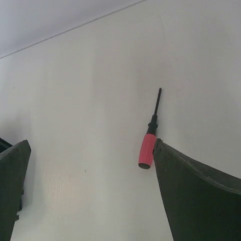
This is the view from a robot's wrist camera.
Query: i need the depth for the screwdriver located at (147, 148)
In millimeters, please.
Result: About 334 millimeters
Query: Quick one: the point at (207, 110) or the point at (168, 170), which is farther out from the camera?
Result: The point at (207, 110)
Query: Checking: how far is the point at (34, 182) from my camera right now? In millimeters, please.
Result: About 386 millimeters
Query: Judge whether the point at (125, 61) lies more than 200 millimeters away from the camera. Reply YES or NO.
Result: YES
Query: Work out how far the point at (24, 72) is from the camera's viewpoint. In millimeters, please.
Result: About 573 millimeters
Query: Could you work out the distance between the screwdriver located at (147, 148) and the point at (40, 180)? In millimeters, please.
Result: About 206 millimeters
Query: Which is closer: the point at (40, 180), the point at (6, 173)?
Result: The point at (6, 173)
